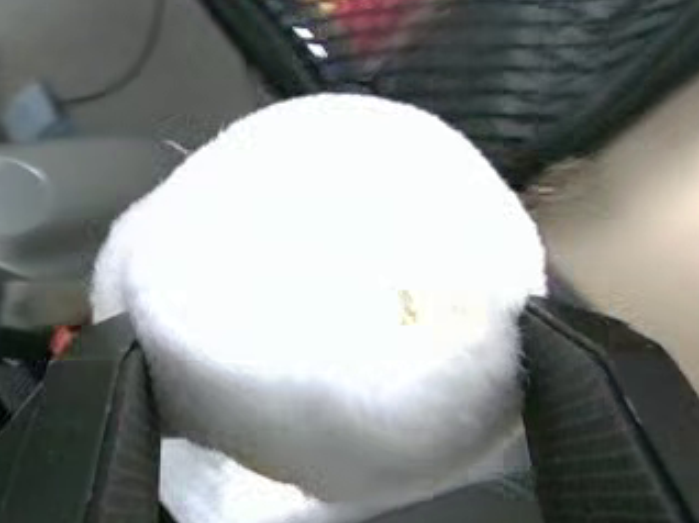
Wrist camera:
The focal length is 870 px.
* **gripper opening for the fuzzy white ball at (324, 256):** 0.05 metres
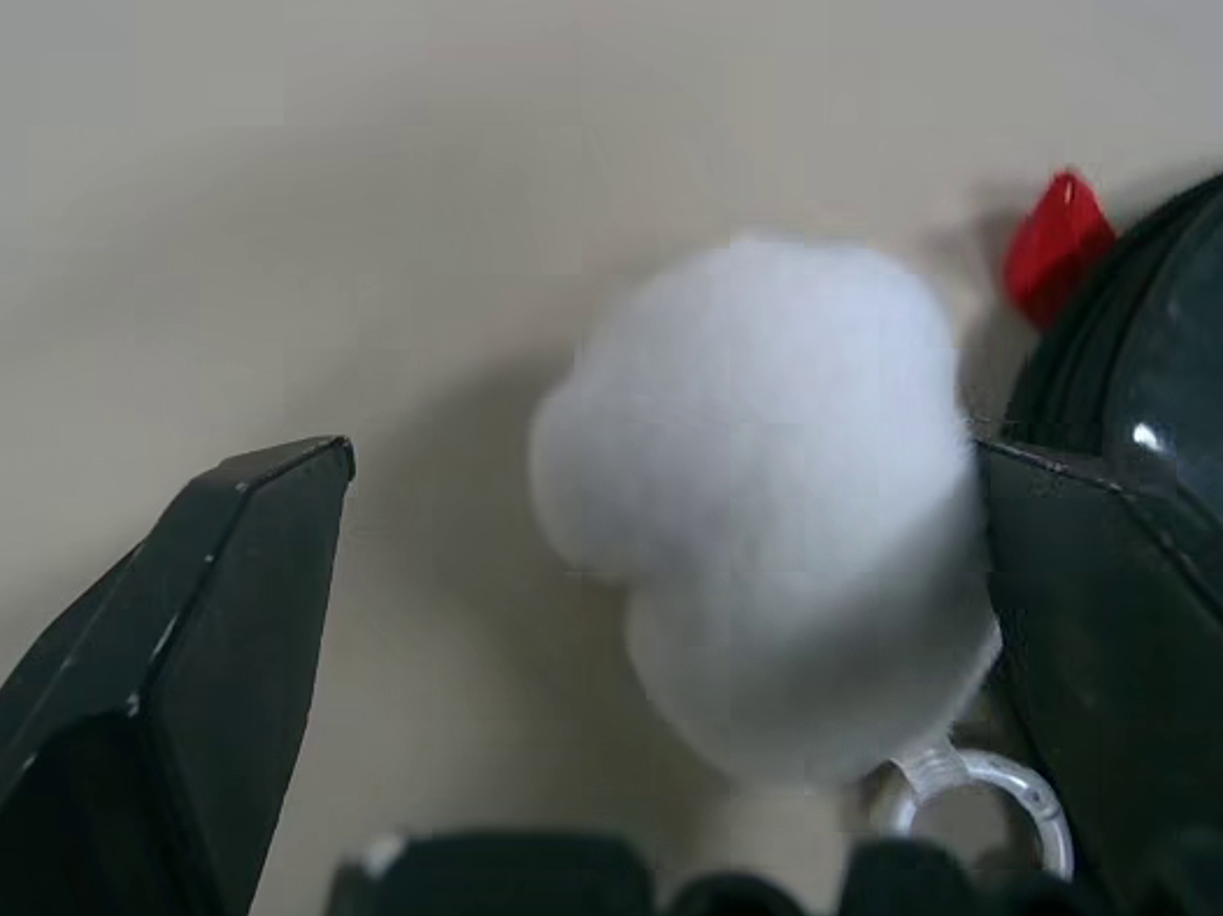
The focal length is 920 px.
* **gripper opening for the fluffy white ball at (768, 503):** 0.04 metres
